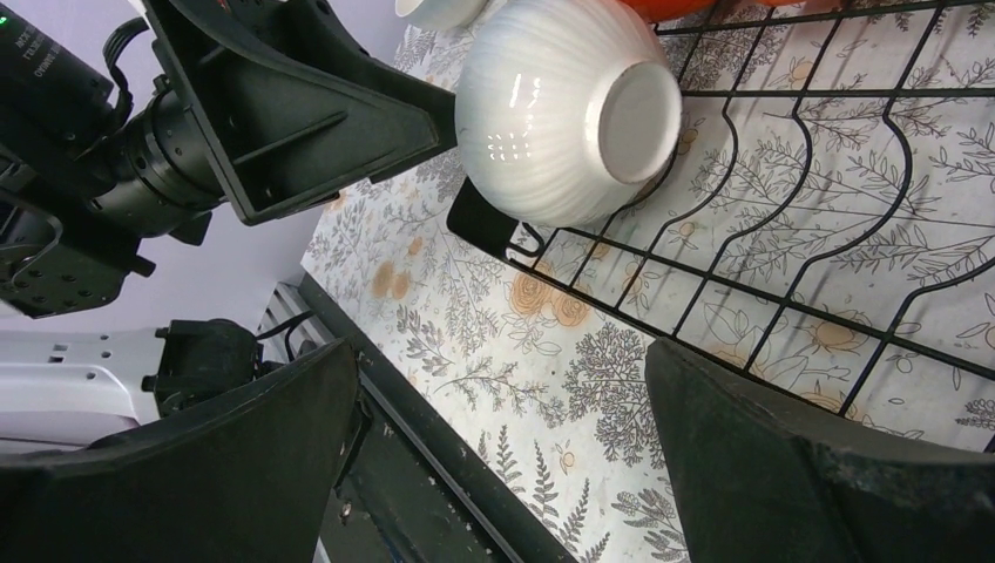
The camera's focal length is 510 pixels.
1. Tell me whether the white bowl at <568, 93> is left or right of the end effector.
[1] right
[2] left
1
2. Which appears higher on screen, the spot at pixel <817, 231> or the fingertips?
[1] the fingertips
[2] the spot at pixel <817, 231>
2
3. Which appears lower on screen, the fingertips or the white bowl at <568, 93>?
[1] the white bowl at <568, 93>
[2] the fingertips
2
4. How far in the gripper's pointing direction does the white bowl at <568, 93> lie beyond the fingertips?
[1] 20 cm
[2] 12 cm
2
